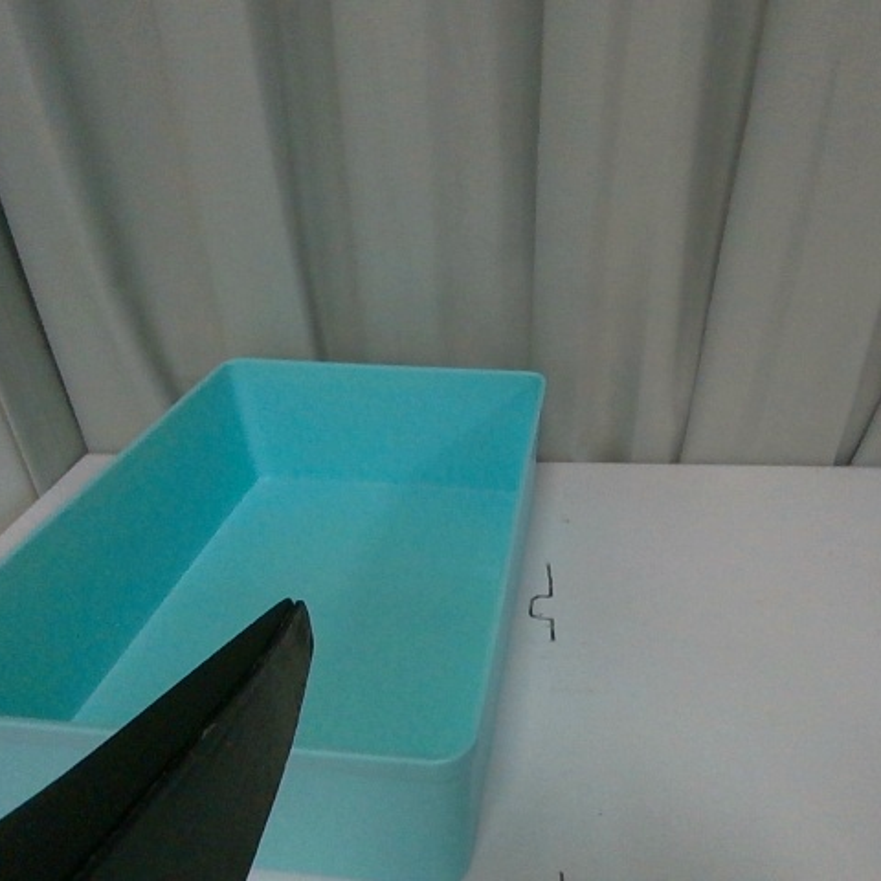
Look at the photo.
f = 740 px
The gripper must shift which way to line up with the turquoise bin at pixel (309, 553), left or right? The answer is left.
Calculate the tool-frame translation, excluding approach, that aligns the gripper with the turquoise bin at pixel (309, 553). Move 16.2 cm to the left and 24.9 cm down.
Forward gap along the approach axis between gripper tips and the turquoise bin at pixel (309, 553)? 33.1 cm in the pointing direction.
